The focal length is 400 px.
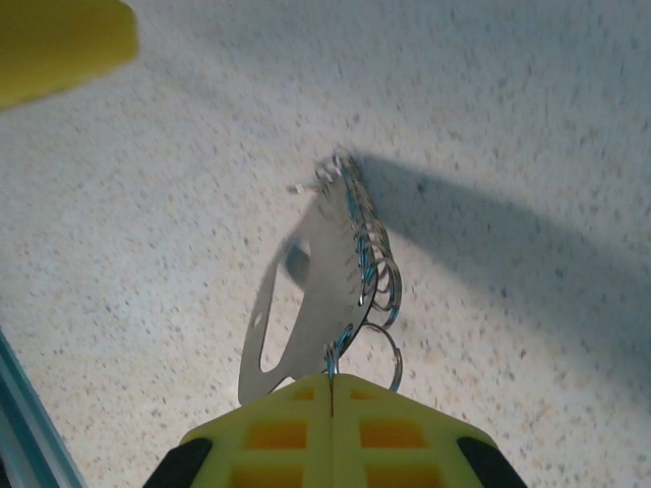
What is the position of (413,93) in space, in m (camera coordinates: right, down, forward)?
(0.052, -0.094, 0.241)

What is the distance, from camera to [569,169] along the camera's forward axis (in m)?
0.197

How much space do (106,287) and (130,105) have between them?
0.520 ft

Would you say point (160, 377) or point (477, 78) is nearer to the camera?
point (477, 78)

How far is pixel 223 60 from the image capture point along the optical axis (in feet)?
1.018

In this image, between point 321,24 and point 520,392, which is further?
point 321,24

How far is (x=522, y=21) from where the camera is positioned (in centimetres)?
22.6

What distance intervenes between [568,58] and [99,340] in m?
0.347

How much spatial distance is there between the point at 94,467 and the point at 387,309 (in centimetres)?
22.3

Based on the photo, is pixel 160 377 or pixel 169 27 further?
pixel 169 27

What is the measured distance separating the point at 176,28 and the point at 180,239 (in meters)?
0.196

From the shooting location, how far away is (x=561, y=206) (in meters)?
0.194

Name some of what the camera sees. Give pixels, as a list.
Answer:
- keyring (315, 275)

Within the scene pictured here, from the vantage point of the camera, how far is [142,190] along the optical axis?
30.7cm

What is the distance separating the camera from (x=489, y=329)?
19.3cm

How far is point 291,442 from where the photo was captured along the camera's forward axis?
0.072m

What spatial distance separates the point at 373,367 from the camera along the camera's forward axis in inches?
8.23

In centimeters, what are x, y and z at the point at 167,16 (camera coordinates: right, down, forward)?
(-14.2, -20.6, 35.1)
